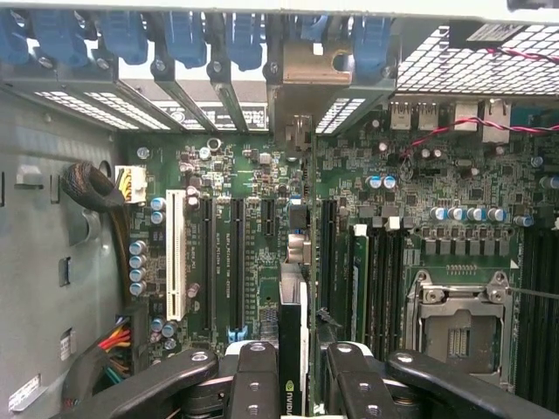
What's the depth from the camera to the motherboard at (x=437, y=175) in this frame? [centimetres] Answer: ~23.6 cm
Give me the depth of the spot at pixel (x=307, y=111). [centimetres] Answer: ~15.6 cm
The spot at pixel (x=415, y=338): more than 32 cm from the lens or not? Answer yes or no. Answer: no
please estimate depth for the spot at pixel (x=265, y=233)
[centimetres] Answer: ~23.0 cm
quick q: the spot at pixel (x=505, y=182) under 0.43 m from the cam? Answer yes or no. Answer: yes
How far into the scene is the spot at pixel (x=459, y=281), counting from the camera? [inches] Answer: ~9.4 in
